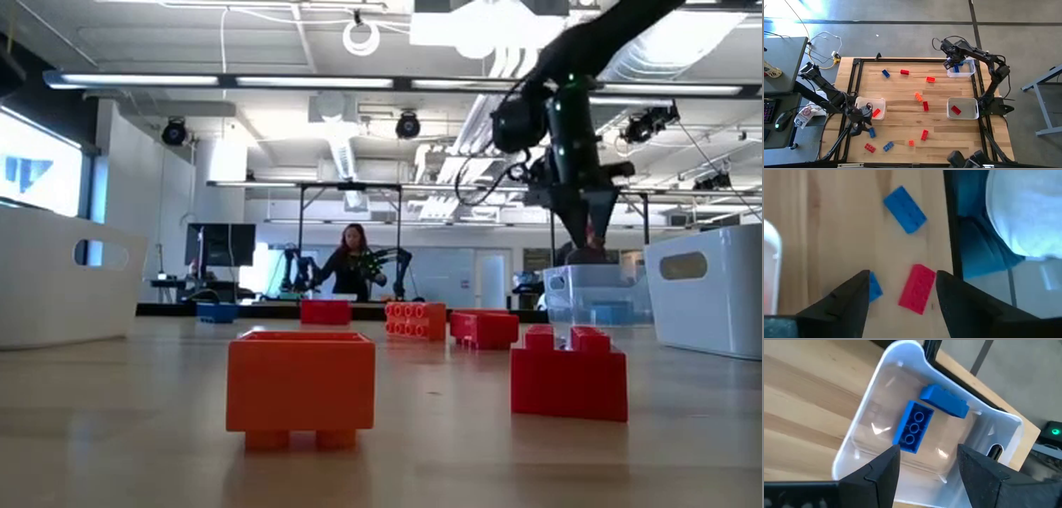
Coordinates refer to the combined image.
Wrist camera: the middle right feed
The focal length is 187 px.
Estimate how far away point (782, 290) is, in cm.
20.1
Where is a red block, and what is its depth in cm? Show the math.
Location: (918, 288)
Opposite edges: (909, 310), (926, 266)
Span in the image = √((926 − 909)² + (310 − 266)²) = 47 px
Real span ≈ 6.6 cm
Distance = focal length × real span / span in the image = 187 × 6.6 / 47 = 26.3 cm
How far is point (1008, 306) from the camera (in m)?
0.066
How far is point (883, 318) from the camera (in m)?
0.249
